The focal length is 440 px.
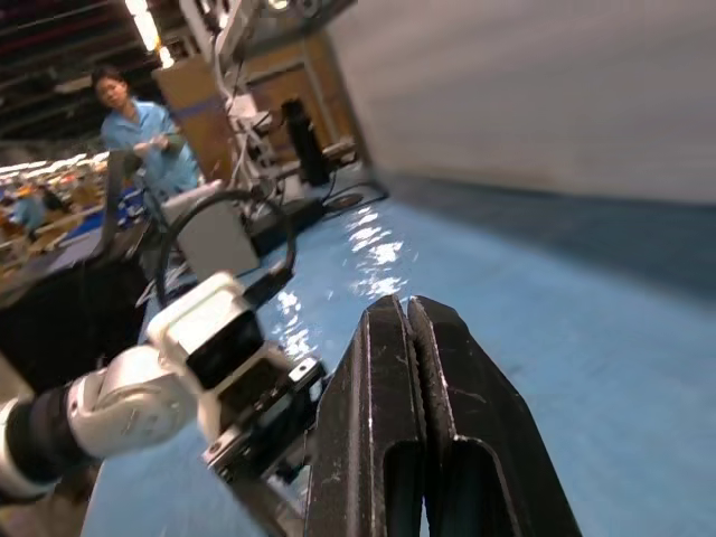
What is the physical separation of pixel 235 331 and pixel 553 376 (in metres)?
0.264

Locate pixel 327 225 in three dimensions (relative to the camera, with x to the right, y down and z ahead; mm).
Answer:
(-53, -91, 915)

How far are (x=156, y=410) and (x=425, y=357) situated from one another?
0.262 metres

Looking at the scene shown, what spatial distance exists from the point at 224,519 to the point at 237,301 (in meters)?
0.208

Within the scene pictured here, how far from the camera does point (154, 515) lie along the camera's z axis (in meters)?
0.350

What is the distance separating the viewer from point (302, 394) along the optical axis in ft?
0.751

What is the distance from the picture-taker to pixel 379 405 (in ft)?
0.209

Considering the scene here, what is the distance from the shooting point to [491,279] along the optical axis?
1.691 feet

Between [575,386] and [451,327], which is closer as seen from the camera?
[451,327]

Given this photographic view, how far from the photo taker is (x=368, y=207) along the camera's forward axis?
3.036 feet

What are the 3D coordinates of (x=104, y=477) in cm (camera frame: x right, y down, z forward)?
(-23.3, 19.5, 41.1)

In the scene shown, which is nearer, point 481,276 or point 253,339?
point 253,339

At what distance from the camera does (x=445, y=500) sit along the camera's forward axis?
0.208 ft

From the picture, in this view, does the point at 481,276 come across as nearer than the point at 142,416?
No

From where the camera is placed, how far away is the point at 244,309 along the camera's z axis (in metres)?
0.209

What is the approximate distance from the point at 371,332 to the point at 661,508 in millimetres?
262

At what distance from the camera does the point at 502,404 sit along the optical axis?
0.067 metres
